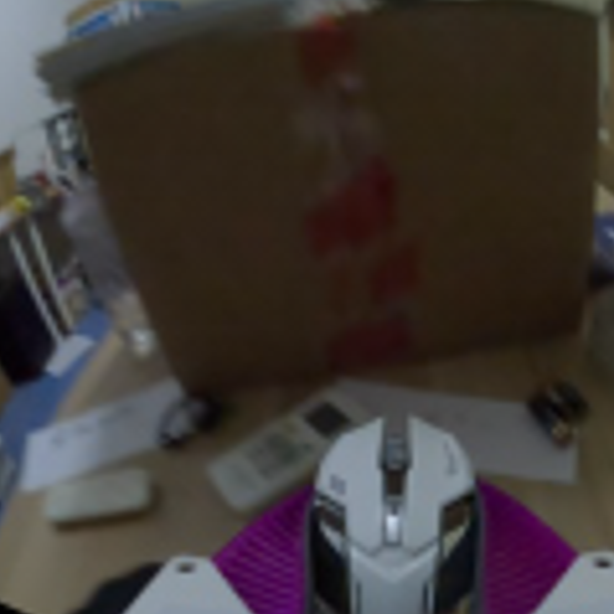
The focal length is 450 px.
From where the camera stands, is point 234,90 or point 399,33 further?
point 234,90

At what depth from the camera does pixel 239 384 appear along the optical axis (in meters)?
0.434

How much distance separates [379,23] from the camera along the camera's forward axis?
0.261 m

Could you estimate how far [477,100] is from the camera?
285 mm

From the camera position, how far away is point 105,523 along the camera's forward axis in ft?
1.073

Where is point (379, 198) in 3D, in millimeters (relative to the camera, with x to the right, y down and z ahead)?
(52, -82, 329)

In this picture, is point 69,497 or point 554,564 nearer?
point 554,564

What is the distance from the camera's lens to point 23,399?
181.4 cm

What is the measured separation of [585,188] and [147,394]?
476mm

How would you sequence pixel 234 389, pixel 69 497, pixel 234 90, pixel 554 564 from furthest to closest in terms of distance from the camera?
pixel 234 389, pixel 69 497, pixel 234 90, pixel 554 564

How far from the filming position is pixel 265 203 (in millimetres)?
334

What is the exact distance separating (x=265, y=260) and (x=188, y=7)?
23.1 cm

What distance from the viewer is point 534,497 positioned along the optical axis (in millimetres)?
265

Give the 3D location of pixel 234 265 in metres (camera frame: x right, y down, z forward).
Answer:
(-0.059, -0.033, 0.363)

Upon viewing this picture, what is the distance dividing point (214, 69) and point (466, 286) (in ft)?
0.878

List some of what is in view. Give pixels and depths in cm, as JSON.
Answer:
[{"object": "brown desk", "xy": [585, 466], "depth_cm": 27.1}, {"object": "large cardboard box", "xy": [353, 183], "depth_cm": 32.3}]

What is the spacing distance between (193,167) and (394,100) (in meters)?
0.153

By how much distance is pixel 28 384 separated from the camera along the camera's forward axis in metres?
1.920
